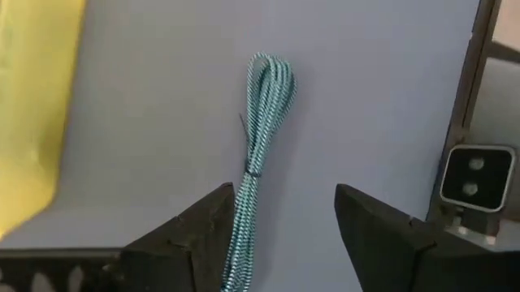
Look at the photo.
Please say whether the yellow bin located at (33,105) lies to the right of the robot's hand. No
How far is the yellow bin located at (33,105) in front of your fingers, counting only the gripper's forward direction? 1.4in
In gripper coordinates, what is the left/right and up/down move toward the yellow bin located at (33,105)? Left by 5.0in, up by 1.2in
